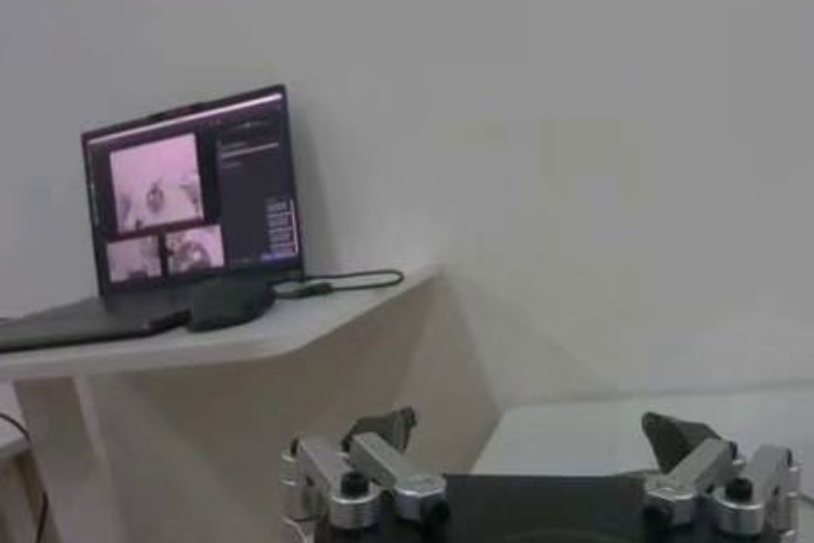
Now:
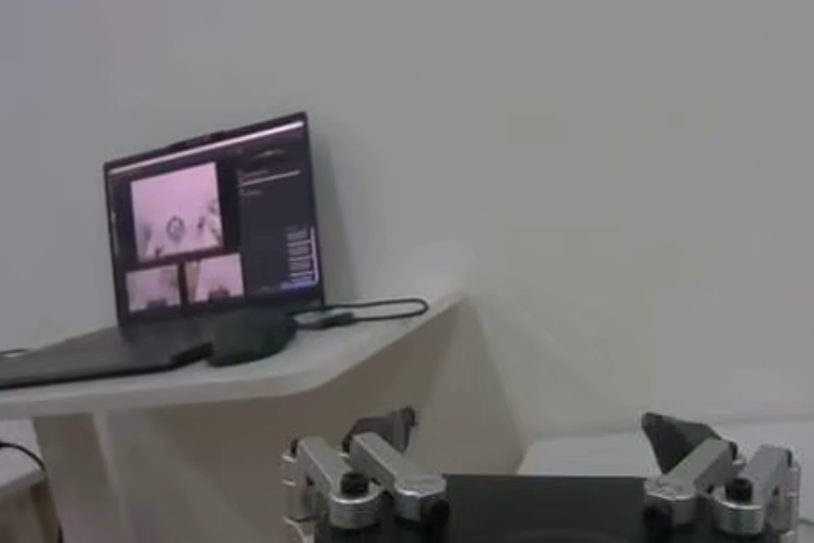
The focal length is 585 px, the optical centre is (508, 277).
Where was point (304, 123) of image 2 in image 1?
[282, 95]
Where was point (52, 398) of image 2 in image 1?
[33, 363]
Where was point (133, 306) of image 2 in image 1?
[114, 276]
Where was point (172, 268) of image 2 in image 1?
[153, 239]
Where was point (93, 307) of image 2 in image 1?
[72, 277]
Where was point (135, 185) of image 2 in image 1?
[114, 156]
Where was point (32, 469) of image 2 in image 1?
[16, 438]
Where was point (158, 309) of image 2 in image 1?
[140, 279]
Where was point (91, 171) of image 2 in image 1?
[71, 142]
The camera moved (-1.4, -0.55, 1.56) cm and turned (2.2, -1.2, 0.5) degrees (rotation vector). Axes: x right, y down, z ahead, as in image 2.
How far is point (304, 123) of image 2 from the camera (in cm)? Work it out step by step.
In image 1: (282, 95)
Lens distortion: small
Without the rotation = (282, 95) rotated by (-2.2, 1.2, -0.5) degrees = (297, 123)
Parallax in x = 297 − 304 = -7 px, too small to triangulate
Depth ≈ 74.5 cm
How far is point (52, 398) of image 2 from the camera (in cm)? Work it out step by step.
In image 1: (33, 363)
Lens distortion: small
Without the rotation = (33, 363) rotated by (-2.2, 1.2, -0.5) degrees = (51, 389)
Parallax in y = 389 − 398 = -9 px, too small to triangulate
Depth ≈ 50.0 cm
